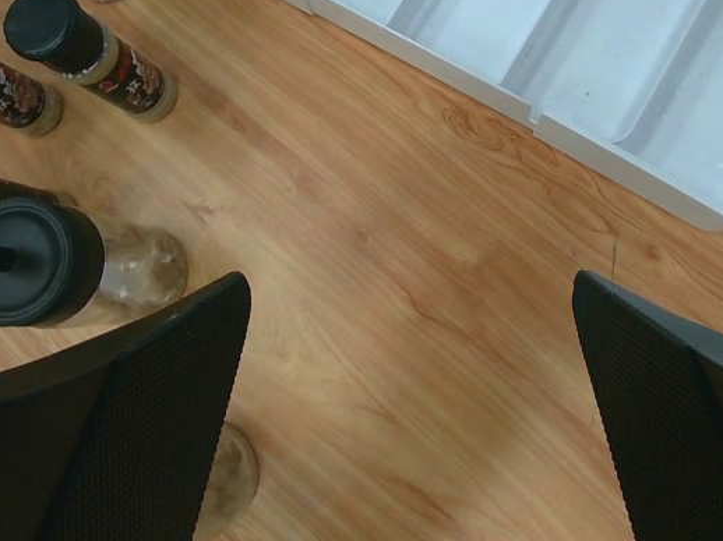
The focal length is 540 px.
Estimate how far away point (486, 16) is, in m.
0.363
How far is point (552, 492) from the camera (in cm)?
31.5
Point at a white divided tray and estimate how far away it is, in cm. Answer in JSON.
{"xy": [614, 14], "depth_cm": 35.6}
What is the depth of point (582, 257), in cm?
33.7
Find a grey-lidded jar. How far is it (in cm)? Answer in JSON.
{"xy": [48, 28], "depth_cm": 27.4}
